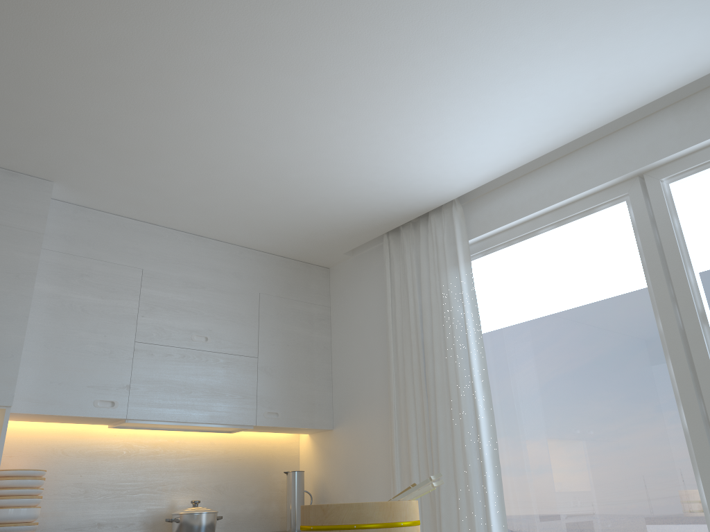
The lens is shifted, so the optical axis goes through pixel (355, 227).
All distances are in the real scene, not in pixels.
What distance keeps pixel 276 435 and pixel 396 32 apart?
2997mm

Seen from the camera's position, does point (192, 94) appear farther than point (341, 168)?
No

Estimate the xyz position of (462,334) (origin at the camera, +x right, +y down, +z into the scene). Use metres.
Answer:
(0.60, 0.59, 3.39)

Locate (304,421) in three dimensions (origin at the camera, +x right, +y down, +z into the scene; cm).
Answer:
(-33, 126, 398)

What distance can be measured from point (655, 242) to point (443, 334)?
4.01 feet

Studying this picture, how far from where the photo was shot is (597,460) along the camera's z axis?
9.15 feet

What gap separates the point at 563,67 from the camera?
2.55 metres

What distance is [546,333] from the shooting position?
3.15 metres

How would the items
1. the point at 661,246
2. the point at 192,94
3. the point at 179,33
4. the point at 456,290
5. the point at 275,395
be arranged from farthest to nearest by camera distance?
the point at 275,395, the point at 456,290, the point at 661,246, the point at 192,94, the point at 179,33

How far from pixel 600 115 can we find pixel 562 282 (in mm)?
858

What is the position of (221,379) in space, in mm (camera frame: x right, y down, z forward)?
(-805, 917, 3699)

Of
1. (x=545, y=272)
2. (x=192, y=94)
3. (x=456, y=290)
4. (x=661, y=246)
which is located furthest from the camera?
(x=456, y=290)

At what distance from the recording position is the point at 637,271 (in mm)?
2855

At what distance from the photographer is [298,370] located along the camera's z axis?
13.4ft

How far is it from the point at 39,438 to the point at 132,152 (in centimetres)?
166

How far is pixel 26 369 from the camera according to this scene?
119 inches

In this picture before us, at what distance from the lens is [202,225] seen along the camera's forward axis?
3808 mm

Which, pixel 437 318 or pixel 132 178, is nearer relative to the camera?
pixel 132 178

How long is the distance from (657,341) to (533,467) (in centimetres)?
88

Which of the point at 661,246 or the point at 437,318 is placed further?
the point at 437,318

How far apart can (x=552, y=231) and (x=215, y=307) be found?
2.06m

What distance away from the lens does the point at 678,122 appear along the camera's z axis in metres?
2.78

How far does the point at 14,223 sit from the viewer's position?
3040mm
